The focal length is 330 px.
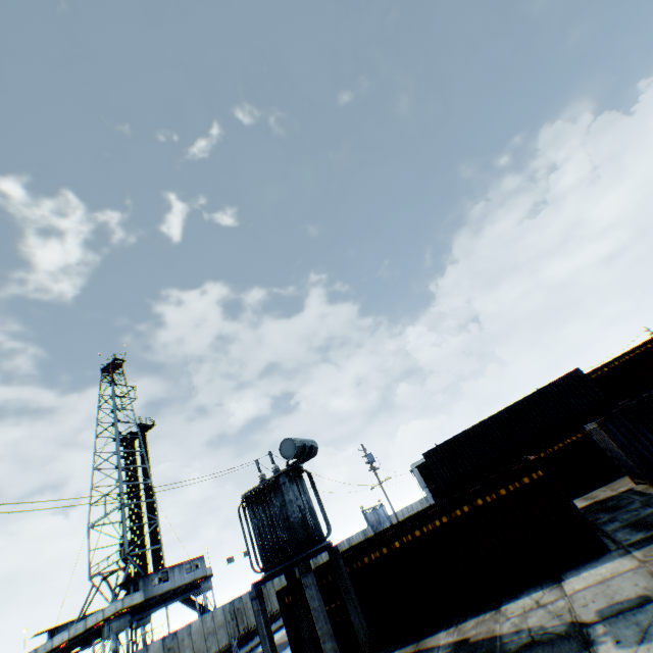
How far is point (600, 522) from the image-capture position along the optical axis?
12.7 metres

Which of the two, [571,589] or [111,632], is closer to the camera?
[571,589]

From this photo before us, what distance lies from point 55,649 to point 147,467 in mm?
15649

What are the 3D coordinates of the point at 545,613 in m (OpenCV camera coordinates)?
(5.64, 7.40, 8.41)

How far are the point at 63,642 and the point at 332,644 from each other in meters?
33.1

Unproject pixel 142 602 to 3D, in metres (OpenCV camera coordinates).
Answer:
(-15.24, 22.84, 27.02)

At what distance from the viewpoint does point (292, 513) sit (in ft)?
39.3

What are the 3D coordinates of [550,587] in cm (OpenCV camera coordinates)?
(665, 773, 969)

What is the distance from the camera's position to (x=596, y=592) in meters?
8.17

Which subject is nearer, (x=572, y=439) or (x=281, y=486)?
(x=281, y=486)

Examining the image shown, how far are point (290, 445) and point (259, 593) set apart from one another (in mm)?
4820

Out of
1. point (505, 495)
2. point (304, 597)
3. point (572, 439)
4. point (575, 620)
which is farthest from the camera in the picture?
point (572, 439)

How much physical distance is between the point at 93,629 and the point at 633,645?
36909 mm

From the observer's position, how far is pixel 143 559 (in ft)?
119

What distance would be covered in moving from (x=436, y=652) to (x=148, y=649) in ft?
79.2

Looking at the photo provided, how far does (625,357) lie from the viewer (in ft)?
89.1

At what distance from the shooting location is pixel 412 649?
408 inches

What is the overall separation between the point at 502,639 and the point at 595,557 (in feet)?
14.1

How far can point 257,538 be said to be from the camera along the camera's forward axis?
1232 cm

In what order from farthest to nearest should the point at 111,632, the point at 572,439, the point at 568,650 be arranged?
the point at 111,632 > the point at 572,439 > the point at 568,650

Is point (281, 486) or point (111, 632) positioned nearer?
point (281, 486)

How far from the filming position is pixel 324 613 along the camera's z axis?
33.1ft

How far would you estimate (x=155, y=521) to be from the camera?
35.9 meters
